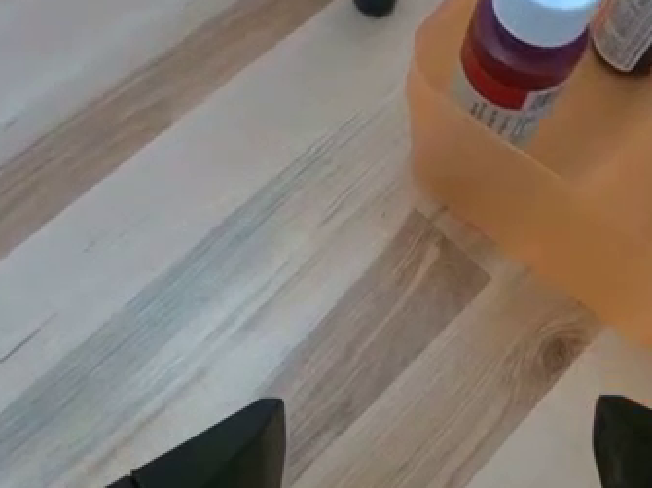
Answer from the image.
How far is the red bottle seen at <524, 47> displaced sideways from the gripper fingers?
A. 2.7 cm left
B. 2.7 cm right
B
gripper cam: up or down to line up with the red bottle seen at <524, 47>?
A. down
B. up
B
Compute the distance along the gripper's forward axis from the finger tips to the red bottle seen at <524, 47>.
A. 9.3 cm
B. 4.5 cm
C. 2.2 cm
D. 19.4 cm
A
